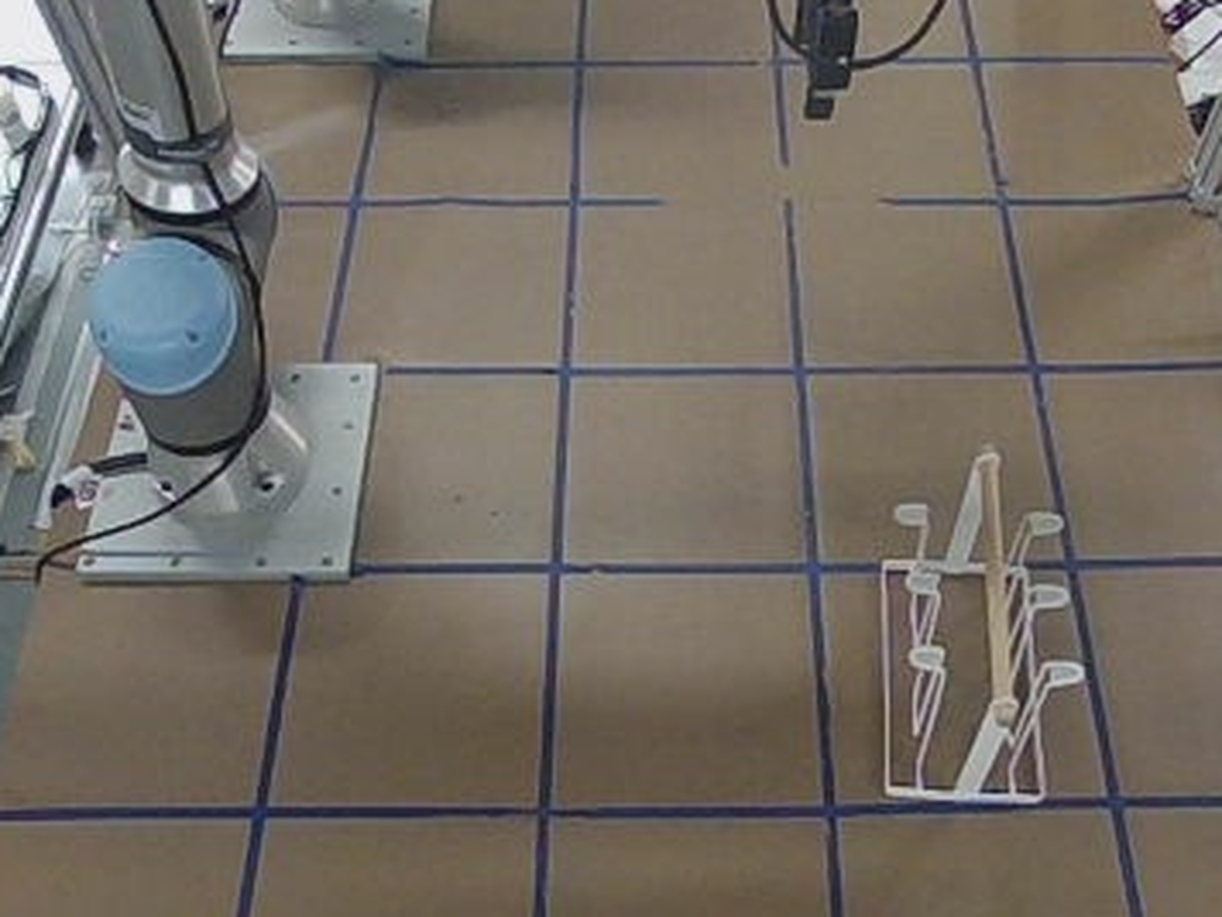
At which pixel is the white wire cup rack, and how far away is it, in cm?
(966, 685), 110.9 cm
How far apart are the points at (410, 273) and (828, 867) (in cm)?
78.0
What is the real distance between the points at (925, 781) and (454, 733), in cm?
40.4
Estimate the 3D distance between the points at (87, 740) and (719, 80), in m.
1.03
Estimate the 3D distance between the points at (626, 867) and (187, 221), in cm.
65.7
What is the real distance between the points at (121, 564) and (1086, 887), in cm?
90.1
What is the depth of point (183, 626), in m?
1.15
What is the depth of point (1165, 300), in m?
1.34
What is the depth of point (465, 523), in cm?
121.0
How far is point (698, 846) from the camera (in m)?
1.05
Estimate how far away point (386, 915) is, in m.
1.02
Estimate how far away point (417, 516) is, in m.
1.22
